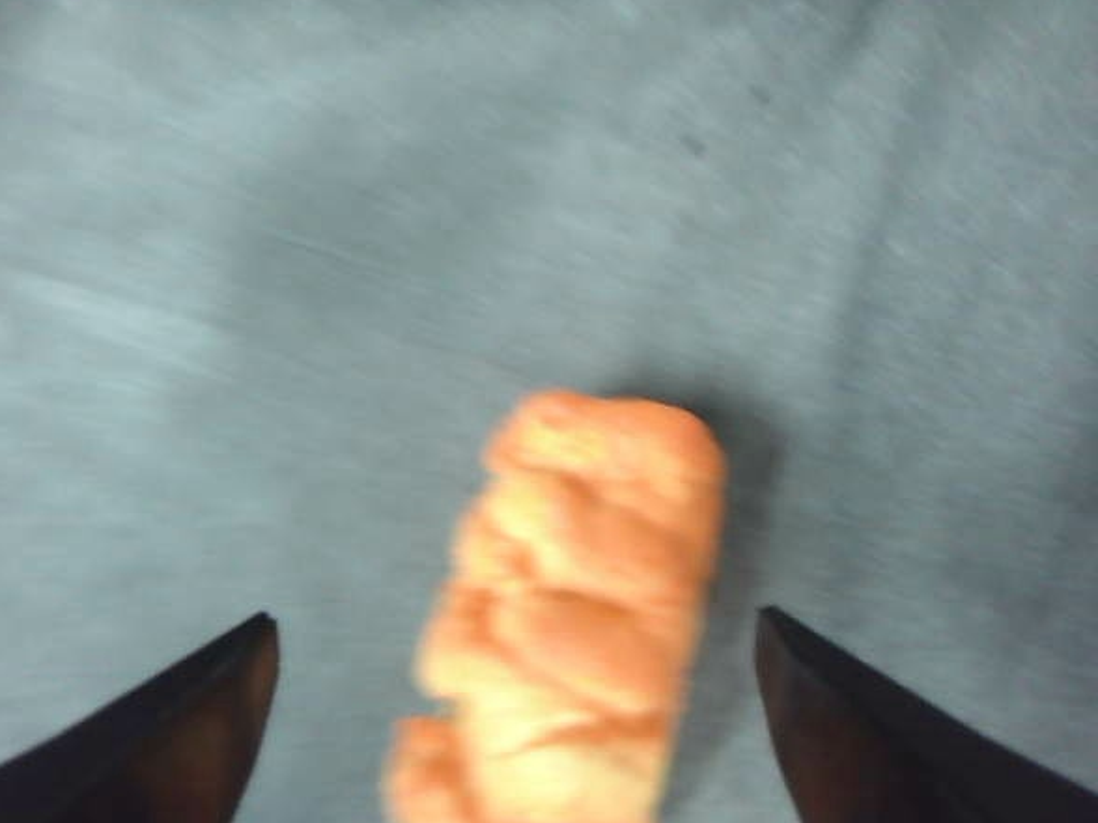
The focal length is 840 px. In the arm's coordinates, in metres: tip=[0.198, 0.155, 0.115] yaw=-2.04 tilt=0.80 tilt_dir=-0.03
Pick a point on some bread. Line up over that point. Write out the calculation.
Bread: pixel (566, 633)
Where the gripper would land: (619, 663)
Gap right in the picture ≈ -0.010 m
Gap up in the picture ≈ 0.006 m
Picture right, in the arm's axes = (cos(yaw), sin(yaw)) = (cos(-2.04), sin(-2.04)) = (-0.452, -0.892)
Picture up, in the arm's axes = (-sin(yaw), cos(yaw)) = (0.892, -0.452)
Move = gap right · picture right + gap up · picture up = -0.010 · (-0.452, -0.892) + 0.006 · (0.892, -0.452) = (0.010, 0.006) m
Target = tip + move = (0.198, 0.155) + (0.010, 0.006) = (0.208, 0.161) m
Distance to move = √(0.010² + 0.006²) = 0.012 m
Lined up before the move (within 0.02 m)? 0.012 < 0.02, so yes
